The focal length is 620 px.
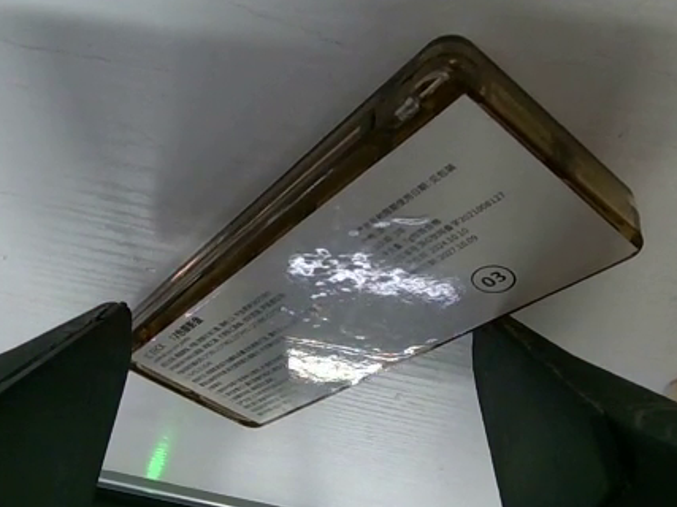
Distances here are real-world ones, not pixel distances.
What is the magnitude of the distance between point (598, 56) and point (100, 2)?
0.079m

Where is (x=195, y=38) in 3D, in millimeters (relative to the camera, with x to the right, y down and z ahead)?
(-24, -36, 102)

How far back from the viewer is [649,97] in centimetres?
9.8

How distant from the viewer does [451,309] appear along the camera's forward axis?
0.129 metres

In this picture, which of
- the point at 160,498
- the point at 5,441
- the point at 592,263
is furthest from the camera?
the point at 160,498

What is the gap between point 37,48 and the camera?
0.357 feet

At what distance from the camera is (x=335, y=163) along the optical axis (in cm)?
10.5

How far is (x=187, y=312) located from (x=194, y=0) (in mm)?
72

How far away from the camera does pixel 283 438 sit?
220mm

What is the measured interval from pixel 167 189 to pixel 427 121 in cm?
6.3

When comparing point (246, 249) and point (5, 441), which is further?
point (246, 249)

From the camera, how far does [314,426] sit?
20.8cm

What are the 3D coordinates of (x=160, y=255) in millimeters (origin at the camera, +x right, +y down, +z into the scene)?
(-43, 1, 149)

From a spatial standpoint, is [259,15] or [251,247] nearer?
[259,15]

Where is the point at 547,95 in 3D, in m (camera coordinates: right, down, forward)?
(0.034, -0.025, 0.101)

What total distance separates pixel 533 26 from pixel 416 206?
34mm

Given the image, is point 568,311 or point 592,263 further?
point 568,311

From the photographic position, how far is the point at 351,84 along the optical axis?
0.105 metres

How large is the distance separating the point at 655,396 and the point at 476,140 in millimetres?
46

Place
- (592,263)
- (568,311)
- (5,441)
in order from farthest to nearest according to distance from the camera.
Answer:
(568,311), (592,263), (5,441)

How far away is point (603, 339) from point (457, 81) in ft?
0.279

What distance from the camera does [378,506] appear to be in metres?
0.255

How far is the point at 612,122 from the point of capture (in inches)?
4.03
